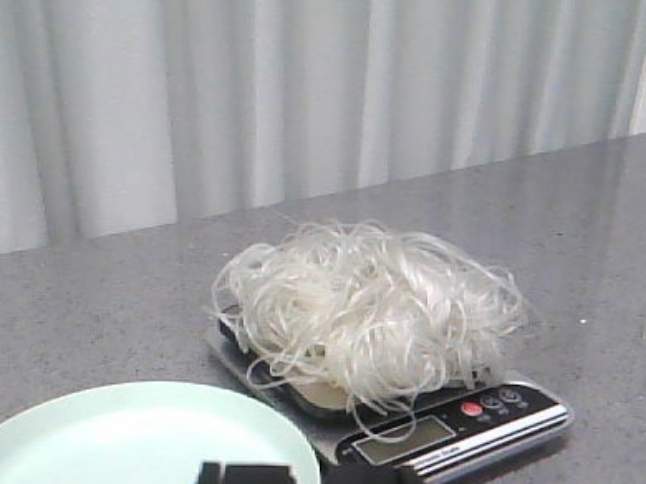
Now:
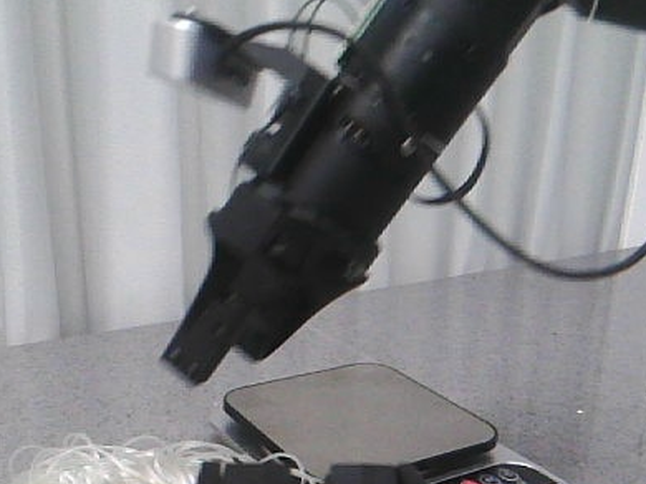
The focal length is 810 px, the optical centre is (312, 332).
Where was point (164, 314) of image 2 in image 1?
[156, 217]
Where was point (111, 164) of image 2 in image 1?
[93, 58]
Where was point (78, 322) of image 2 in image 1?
[68, 227]
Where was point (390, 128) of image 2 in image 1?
moved
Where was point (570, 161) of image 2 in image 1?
[581, 42]
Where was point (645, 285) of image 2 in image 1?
out of view
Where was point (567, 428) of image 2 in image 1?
[570, 339]
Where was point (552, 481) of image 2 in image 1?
[553, 402]
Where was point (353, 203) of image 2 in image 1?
moved
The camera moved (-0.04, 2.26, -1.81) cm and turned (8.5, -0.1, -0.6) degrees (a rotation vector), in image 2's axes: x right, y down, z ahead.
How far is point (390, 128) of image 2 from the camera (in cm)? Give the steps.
Match in image 1: it moved, so can't triangulate
Estimated depth ≈ 33.7 cm
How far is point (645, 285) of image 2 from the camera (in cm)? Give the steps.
Match in image 1: out of view, so can't triangulate
Estimated depth ≈ 95.7 cm
